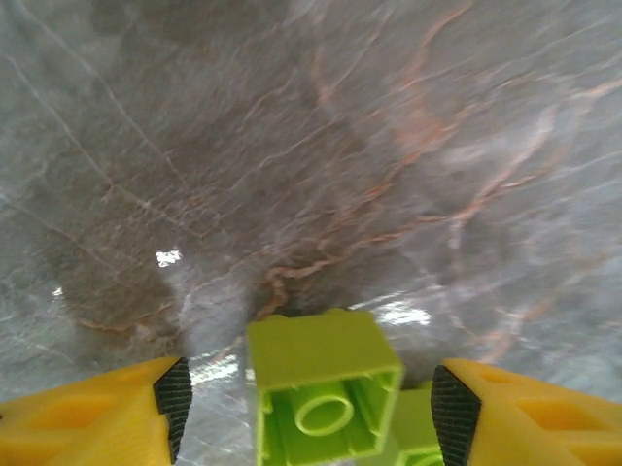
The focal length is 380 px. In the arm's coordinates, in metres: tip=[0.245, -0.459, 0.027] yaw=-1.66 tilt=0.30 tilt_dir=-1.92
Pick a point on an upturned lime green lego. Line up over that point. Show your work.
Upturned lime green lego: pixel (322, 389)
Spot straight below the gripper: (311, 375)
Gap right in the picture ~ 0.001 m
Gap up in the picture ~ 0.002 m
Picture right, in the arm's axes = (cos(yaw), sin(yaw)) = (cos(-1.66), sin(-1.66)) = (-0.089, -0.996)
Picture up, in the arm's axes = (-sin(yaw), cos(yaw)) = (0.996, -0.089)
Move = gap right * picture right + gap up * picture up = 0.001 * (-0.089, -0.996) + 0.002 * (0.996, -0.089) = (0.002, -0.001) m
New position = tip + move = (0.245, -0.459) + (0.002, -0.001) = (0.247, -0.460) m
Distance to move = sqrt(0.002**2 + (-0.001)**2) = 0.002 m
Already lined up (within 0.02 m)? 0.002 < 0.02, so yes
